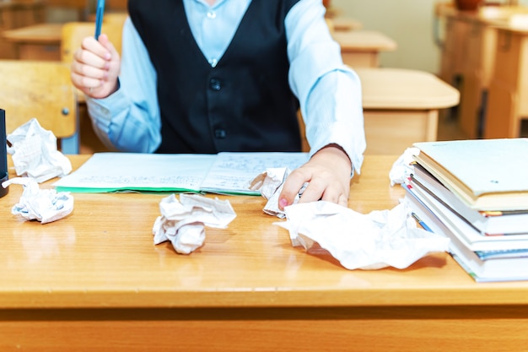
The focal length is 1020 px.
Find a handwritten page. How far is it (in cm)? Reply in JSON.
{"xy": [175, 172], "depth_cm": 133.0}
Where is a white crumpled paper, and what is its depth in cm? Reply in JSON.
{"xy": [361, 235], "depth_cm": 107.4}
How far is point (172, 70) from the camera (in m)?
1.657
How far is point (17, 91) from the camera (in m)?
1.729
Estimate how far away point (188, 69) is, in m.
1.633
